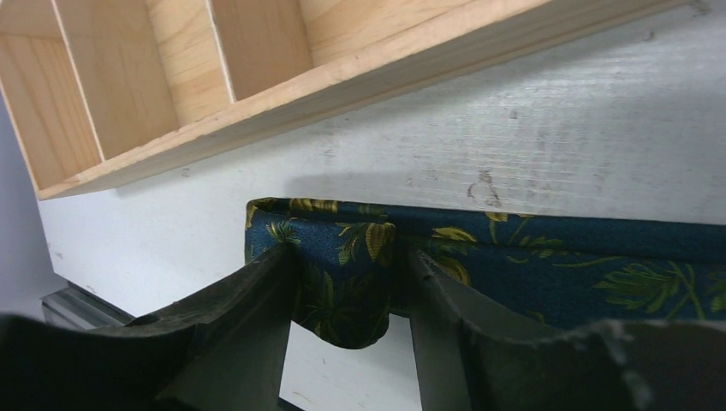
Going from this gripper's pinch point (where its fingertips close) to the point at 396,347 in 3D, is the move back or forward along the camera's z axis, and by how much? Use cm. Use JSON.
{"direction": "forward", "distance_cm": 2.4}

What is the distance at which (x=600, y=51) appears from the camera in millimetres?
108

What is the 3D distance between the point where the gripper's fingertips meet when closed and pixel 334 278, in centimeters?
2.1

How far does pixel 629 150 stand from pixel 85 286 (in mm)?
465

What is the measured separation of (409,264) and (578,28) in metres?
0.086

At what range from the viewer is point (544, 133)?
0.121 meters

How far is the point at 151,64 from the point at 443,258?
0.196 meters

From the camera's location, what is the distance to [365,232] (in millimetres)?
131

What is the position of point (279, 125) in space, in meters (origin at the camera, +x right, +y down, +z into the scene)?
(-0.033, -0.035, 0.152)

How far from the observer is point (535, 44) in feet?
0.346

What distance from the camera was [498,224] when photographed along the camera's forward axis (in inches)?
5.09

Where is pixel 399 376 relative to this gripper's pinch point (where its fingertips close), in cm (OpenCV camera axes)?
(2.4, 6.3, 2.7)

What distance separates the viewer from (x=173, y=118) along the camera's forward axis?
0.717 feet

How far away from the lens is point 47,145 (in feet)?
0.841

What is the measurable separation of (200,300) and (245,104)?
0.066 m

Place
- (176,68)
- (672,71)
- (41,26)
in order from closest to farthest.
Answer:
(672,71) < (176,68) < (41,26)

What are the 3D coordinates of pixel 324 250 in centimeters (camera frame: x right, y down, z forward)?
(-1.3, 1.4, 13.2)

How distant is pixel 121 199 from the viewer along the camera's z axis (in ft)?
0.956

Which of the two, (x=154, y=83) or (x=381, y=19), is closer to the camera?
(x=381, y=19)

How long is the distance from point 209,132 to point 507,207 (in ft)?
0.366

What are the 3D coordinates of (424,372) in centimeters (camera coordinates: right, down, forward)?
(1.7, 4.5, 10.2)

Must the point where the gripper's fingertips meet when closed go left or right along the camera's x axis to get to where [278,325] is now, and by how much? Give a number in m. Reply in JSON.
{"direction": "left", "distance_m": 0.021}

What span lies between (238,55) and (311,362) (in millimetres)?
163

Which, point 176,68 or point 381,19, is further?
point 176,68

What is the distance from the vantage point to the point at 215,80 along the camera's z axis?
0.196 meters

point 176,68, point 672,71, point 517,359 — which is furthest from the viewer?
point 176,68

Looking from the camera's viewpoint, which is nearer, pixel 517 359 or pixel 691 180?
pixel 517 359
